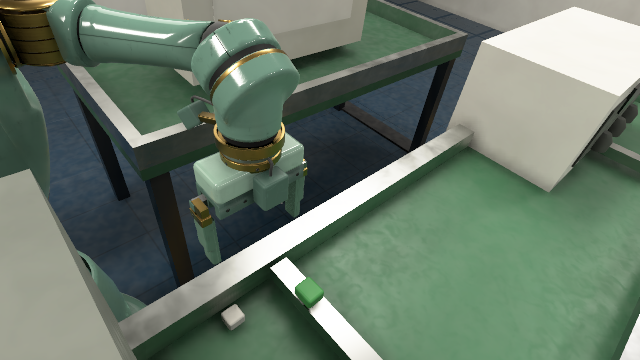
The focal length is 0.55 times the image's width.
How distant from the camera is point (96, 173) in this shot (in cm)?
201.1

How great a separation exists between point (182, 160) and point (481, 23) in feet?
15.737

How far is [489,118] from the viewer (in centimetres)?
97.8

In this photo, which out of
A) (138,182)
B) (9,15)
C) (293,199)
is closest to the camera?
(293,199)

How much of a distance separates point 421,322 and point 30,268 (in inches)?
22.34

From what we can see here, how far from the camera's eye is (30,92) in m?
0.659

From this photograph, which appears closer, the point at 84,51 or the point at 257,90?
the point at 257,90

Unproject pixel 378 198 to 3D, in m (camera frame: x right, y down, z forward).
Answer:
(0.132, 0.042, 0.817)

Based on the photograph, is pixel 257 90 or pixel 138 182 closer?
pixel 257 90

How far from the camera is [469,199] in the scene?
88.8 centimetres

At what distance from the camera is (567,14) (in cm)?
118.1

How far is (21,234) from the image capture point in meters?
0.305

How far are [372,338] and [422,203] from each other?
1.195 feet

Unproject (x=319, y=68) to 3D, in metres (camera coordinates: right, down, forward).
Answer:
(-0.002, -0.488, 1.588)

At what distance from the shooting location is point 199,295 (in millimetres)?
580

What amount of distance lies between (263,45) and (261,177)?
127mm

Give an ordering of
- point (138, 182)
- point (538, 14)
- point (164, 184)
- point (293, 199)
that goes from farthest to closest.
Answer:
point (538, 14)
point (138, 182)
point (164, 184)
point (293, 199)

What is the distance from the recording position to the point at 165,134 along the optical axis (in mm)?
1006

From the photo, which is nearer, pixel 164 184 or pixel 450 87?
pixel 164 184

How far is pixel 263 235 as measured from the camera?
181.0 cm

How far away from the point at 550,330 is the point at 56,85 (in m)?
3.194

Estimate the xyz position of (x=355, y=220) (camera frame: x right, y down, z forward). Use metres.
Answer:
(0.078, 0.089, 0.798)

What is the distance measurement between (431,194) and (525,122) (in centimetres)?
30.5
